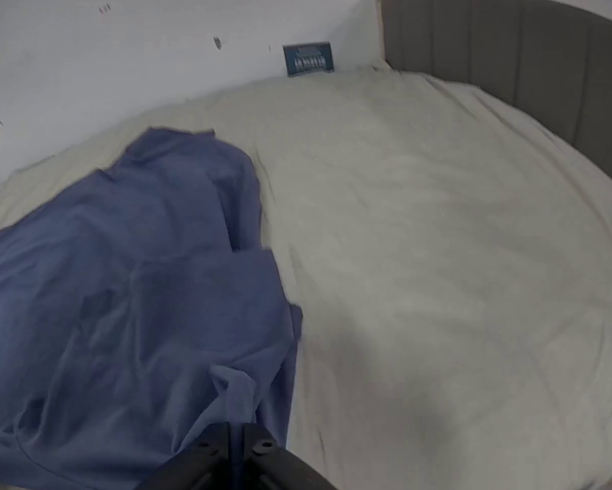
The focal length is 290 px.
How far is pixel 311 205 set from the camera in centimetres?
28.0

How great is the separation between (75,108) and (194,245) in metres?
1.105

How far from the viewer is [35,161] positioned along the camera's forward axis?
33.25 inches

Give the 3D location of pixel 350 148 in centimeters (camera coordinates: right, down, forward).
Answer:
(6.0, -12.4, 36.3)

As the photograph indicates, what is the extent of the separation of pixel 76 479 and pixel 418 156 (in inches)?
17.43

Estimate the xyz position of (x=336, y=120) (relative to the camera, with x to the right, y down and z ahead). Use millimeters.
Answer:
(54, -197, 441)

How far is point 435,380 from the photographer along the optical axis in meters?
0.156

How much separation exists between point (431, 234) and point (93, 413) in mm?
292

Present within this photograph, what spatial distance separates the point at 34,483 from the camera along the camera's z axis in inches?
2.91

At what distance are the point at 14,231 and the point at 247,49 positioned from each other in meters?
0.944

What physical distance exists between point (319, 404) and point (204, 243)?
0.519 ft

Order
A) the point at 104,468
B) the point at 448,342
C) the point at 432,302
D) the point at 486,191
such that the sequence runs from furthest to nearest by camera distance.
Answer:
the point at 486,191, the point at 432,302, the point at 448,342, the point at 104,468

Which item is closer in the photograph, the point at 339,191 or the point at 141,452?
the point at 141,452

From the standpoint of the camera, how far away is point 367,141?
1.234 feet

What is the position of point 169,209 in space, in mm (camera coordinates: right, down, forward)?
(-135, -39, 269)

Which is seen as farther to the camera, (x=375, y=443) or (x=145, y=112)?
(x=145, y=112)

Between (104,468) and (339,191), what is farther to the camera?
(339,191)

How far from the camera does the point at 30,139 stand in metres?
0.783

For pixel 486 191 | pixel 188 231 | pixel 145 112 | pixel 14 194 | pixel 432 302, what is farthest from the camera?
pixel 145 112

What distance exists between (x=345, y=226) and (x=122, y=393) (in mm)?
217

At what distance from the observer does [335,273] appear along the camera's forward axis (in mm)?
219

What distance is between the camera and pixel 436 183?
29.9cm

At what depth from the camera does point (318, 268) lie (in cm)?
22.2
